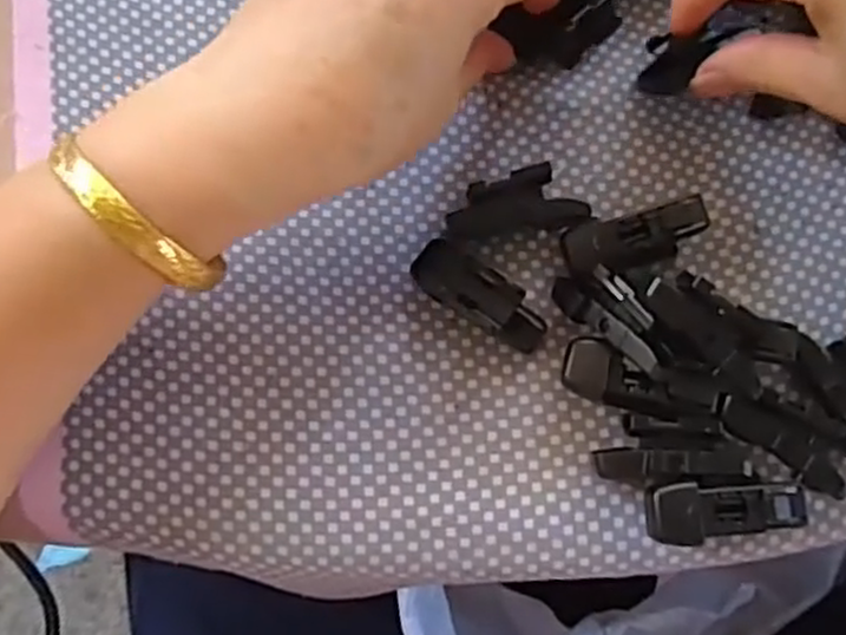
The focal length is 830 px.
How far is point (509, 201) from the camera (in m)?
0.268
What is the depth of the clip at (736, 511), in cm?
24.5
